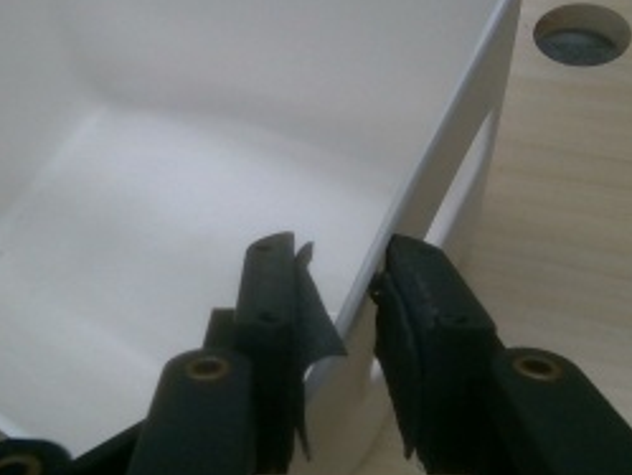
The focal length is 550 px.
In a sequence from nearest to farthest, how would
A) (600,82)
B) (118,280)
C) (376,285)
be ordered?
(376,285), (118,280), (600,82)

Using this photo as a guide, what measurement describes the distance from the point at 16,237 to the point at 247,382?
0.901ft

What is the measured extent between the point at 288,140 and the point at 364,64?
6.2cm

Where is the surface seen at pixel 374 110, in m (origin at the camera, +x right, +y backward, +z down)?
(0.027, -0.264, -0.060)

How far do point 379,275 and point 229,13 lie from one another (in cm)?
21.5

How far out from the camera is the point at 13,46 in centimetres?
28.2

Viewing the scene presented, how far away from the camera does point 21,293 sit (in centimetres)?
27.3

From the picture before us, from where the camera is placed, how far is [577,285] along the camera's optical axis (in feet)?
0.804

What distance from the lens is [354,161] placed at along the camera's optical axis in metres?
0.281

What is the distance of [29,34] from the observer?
0.287m

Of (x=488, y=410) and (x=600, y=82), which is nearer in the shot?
(x=488, y=410)

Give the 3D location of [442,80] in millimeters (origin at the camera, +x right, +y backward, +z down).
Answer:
(53, -236, -66)

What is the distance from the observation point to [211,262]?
10.56 inches

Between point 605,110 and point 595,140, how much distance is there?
2.0 cm

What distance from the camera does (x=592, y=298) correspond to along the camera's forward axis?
24.1cm

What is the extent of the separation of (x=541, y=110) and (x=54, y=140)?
269 mm

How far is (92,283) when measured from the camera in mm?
272

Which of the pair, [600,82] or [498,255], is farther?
[600,82]

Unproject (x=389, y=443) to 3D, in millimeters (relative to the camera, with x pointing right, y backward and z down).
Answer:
(29, -221, 82)

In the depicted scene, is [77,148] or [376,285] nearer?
[376,285]

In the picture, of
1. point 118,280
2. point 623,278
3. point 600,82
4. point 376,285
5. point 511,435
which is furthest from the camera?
point 600,82

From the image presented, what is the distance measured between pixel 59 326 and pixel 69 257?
0.039 m

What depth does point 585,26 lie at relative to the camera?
0.327 metres
